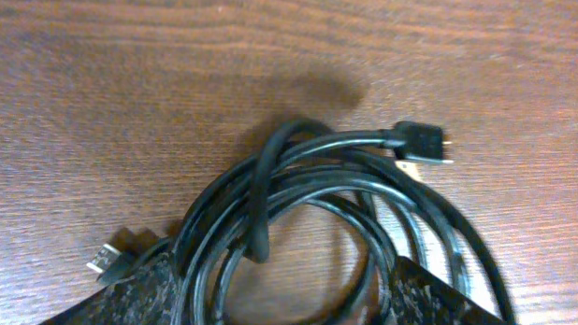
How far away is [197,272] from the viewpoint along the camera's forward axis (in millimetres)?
115

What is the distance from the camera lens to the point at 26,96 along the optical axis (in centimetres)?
11.7

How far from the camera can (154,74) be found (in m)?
0.13

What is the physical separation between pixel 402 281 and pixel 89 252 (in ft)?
0.41

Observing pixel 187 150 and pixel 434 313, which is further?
pixel 187 150

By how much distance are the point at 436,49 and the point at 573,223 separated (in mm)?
151

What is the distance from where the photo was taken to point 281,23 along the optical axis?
138mm

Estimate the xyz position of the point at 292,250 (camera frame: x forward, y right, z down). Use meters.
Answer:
(0.150, 0.002, 0.044)

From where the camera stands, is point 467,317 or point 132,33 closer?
point 467,317

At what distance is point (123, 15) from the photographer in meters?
0.12

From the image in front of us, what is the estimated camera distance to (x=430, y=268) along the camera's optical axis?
169 mm

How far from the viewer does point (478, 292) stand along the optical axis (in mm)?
179

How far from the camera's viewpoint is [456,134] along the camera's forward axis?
0.545 ft

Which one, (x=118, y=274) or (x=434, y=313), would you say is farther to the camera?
(x=118, y=274)

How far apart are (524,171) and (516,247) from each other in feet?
0.16

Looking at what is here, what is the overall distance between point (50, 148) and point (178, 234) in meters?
0.06

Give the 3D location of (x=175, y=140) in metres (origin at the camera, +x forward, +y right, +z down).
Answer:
(0.132, -0.049, -0.010)

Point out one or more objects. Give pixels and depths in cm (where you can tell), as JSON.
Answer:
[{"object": "cables", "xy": [309, 172]}, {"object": "black plug", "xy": [423, 143], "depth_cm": 11.8}, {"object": "small metal plug", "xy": [103, 259], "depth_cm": 12.7}]
